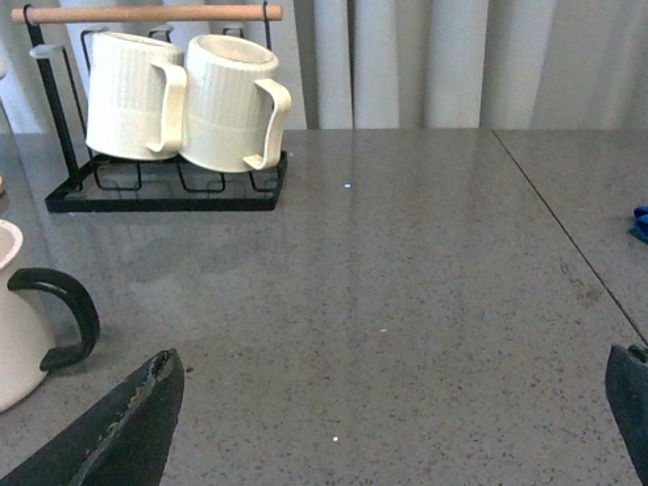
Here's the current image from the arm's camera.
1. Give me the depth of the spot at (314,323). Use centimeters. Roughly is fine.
Roughly 36 cm from the viewpoint.
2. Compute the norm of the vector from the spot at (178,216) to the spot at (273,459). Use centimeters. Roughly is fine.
~30 cm
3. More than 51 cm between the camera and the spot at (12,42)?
yep
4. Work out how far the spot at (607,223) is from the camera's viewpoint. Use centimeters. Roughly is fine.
Somewhere near 48 cm.
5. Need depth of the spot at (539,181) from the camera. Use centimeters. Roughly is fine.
57 cm or so.
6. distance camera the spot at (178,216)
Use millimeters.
509 mm from the camera.
